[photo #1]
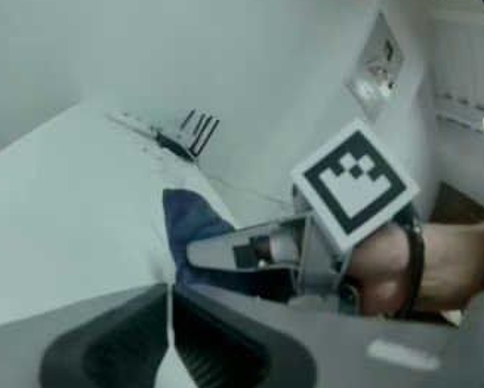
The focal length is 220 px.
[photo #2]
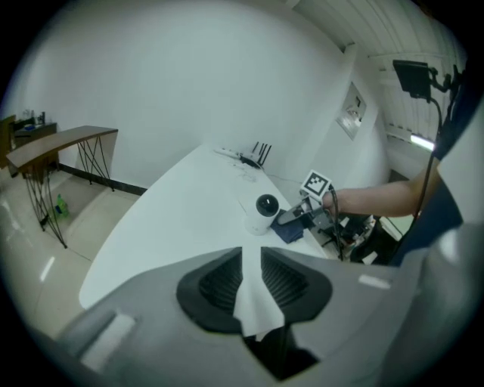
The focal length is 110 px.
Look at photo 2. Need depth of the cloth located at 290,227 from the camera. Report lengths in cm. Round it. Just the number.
32
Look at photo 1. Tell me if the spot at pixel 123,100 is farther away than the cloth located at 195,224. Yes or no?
Yes
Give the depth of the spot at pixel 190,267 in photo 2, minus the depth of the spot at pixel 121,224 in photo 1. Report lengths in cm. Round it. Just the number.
-24
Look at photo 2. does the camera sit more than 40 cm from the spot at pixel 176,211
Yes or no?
No
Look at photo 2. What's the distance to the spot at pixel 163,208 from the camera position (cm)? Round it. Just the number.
24
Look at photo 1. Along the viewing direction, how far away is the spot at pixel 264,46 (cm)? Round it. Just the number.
109
